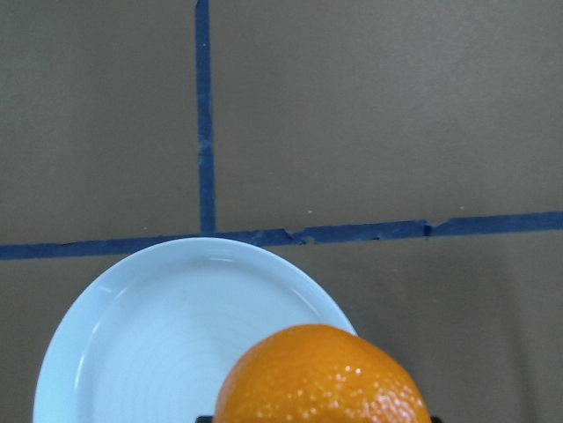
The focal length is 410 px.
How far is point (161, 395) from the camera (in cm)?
23.2
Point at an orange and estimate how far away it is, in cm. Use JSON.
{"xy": [311, 374], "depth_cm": 14.3}
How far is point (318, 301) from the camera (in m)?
0.213
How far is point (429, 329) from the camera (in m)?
0.218
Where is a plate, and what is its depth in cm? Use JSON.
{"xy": [145, 348], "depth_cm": 23.7}
